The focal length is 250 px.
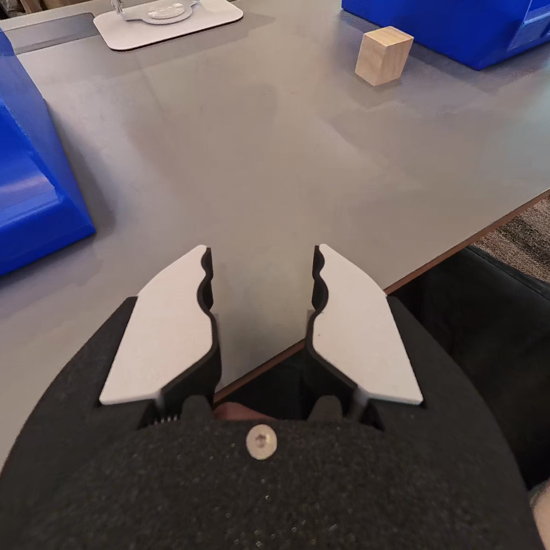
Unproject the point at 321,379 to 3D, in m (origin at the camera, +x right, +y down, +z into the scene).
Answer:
(0.013, 0.029, 0.073)

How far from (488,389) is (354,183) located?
262mm

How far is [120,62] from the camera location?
341mm

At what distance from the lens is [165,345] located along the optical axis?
7.3 cm

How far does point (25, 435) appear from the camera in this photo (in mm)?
53

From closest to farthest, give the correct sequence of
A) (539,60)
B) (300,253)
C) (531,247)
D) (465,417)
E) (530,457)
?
(465,417)
(300,253)
(530,457)
(539,60)
(531,247)

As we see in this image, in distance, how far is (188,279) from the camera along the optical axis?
0.319 ft

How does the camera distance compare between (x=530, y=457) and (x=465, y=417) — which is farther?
(x=530, y=457)

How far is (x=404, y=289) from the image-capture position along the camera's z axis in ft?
1.24

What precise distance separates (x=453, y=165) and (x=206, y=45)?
379mm

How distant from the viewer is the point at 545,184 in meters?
0.22

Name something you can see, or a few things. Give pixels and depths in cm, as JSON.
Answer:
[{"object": "grey table", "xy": [258, 143], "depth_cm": 25.2}, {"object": "pale wooden cube", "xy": [384, 54], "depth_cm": 27.1}]

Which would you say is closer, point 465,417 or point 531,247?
point 465,417

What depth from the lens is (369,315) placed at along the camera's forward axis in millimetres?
85

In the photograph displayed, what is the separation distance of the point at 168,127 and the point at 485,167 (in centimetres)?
31.5

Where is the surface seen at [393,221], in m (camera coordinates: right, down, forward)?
(0.094, -0.044, 0.205)

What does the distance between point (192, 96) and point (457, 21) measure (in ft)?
1.07

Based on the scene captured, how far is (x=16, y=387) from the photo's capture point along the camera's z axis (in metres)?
0.15
